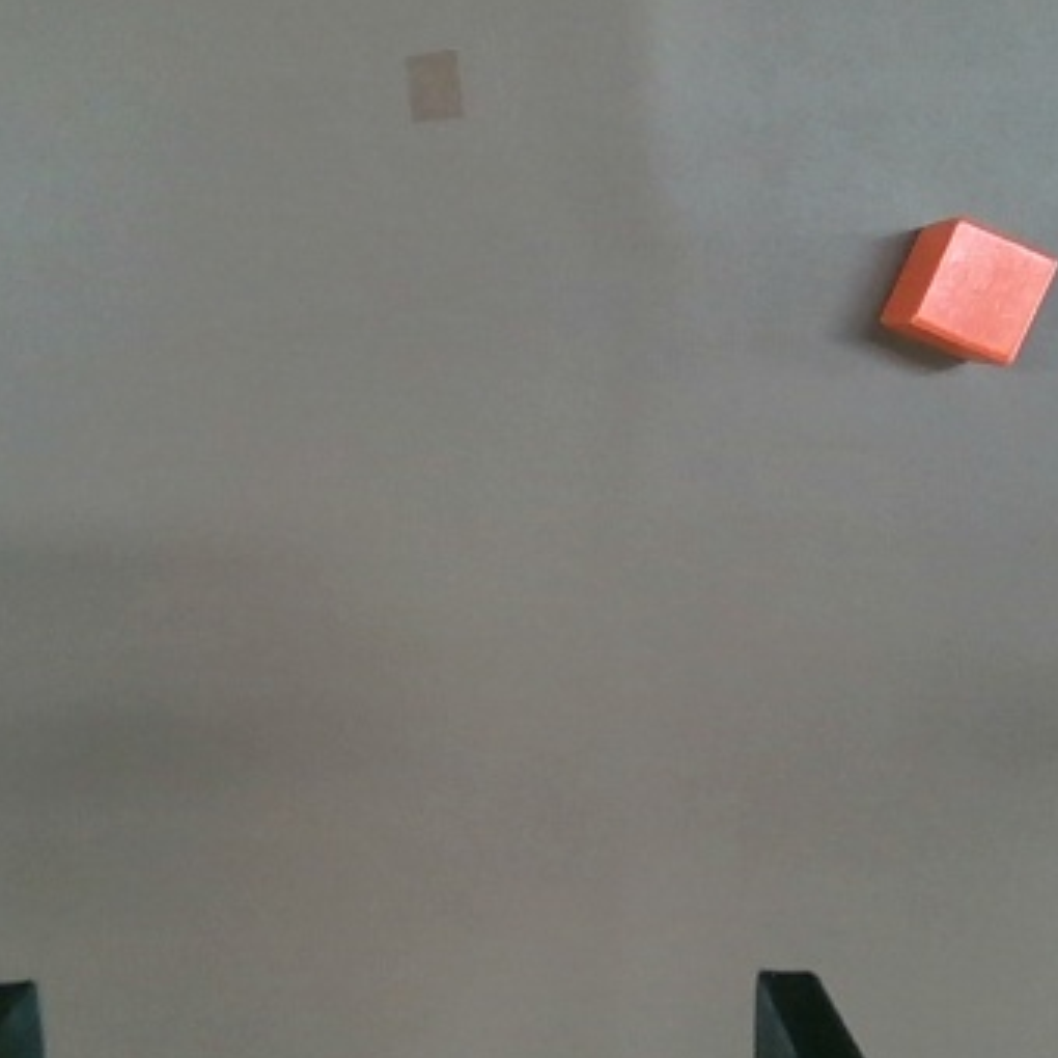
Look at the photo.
Query: How wide does the hand have to open to take the small matte red block (cm)? Reply in plain English.
Result: Close to 5.8 cm.
